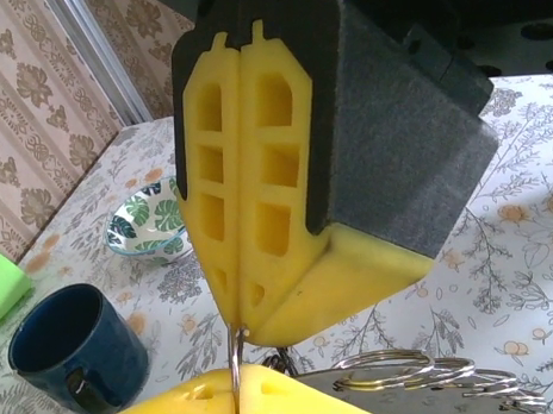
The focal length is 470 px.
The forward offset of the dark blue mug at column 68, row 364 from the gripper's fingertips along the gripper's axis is 19 cm.
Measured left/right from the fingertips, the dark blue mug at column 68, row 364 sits 12 cm left.
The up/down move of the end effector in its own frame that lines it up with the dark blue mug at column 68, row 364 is 17 cm down.
